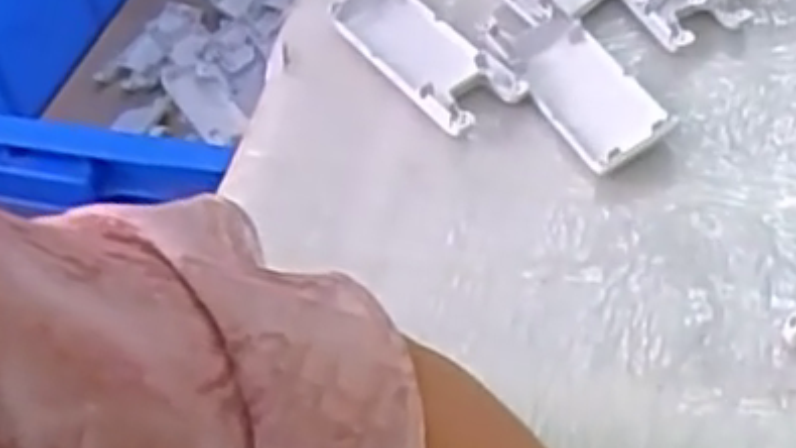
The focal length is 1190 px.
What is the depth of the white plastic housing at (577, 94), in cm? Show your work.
Edges: (494, 16), (635, 159)
Actual size ≈ 8.7 cm
Apparent size = √((635 - 494)² + (159 - 16)²) = 201 px
Distance from the camera = focal length · actual size / apparent size = 1190 · 8.7 / 201 = 51.5 cm
